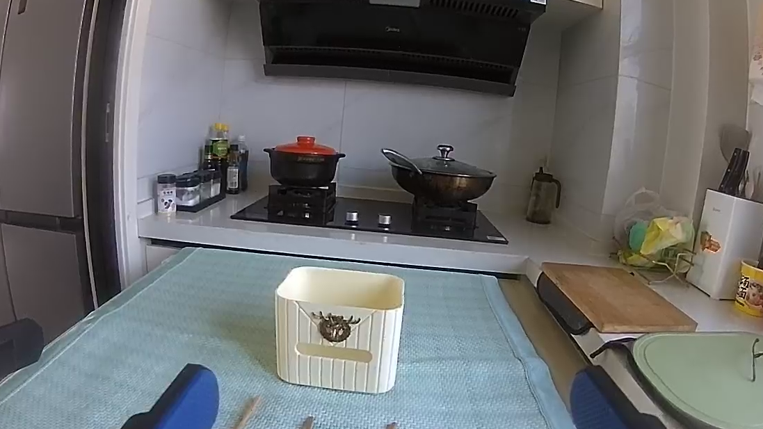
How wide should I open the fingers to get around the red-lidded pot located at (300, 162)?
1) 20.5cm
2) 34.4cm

1) 20.5cm

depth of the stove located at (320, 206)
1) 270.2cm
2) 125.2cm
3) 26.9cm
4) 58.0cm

2) 125.2cm

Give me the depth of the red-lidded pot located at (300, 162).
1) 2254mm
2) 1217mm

2) 1217mm

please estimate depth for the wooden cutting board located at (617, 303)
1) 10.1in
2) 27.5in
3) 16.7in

2) 27.5in

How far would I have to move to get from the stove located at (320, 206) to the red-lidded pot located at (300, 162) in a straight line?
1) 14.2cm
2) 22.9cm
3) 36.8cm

1) 14.2cm

